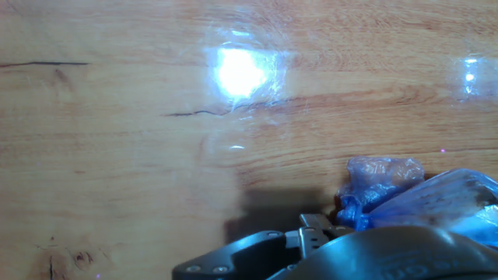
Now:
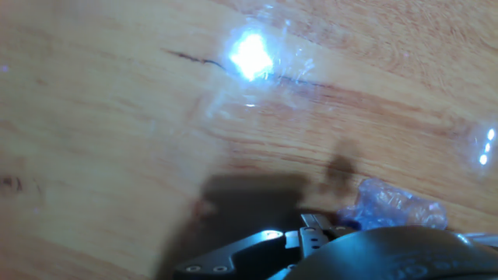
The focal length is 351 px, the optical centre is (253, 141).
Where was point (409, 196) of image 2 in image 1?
[389, 160]
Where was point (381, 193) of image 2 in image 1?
[366, 165]
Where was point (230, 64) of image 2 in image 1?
[216, 108]
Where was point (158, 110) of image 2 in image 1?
[174, 162]
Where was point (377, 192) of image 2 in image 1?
[362, 166]
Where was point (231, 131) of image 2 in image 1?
[234, 159]
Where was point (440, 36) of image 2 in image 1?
[368, 29]
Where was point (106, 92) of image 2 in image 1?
[130, 162]
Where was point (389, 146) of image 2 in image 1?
[360, 127]
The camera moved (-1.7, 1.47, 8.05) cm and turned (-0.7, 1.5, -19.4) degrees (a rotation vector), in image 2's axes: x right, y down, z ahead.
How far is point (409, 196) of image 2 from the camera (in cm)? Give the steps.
Match in image 1: (389, 160)
Lens distortion: small
Without the rotation = (389, 160) rotated by (0.7, -1.5, 19.4) degrees = (365, 198)
Parallax in x = 365 − 409 = -44 px
Pixels from centre = 365 − 253 = 112 px
Depth = (focal length × move right − pixels from centre × move ahead) / parallax = (351 × (-1.7) − 112 × 8.05) / (-44) = (-596.7 − 901.6) / (-44) = -1498.3 / (-44) = 34.1 cm
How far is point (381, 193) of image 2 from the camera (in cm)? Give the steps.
Match in image 1: (366, 165)
Lens distortion: small
Without the rotation = (366, 165) rotated by (0.7, -1.5, 19.4) degrees = (342, 195)
Parallax in x = 342 − 381 = -39 px
Pixels from centre = 342 − 253 = 89 px
Depth = (focal length × move right − pixels from centre × move ahead) / parallax = (351 × (-1.7) − 89 × 8.05) / (-39) = (-596.7 − 716.45) / (-39) = -1313.15 / (-39) = 33.7 cm
